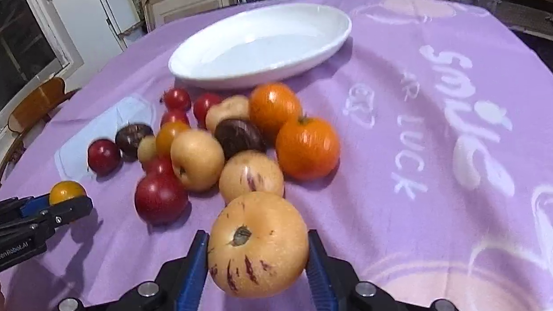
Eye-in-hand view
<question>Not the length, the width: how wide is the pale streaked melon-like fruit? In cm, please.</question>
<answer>About 4.1cm, judging by the image.</answer>
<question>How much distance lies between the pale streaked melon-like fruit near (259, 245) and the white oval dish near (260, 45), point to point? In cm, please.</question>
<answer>Roughly 34.8cm.</answer>
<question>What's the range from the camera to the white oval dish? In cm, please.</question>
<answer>Close to 37.5cm.</answer>
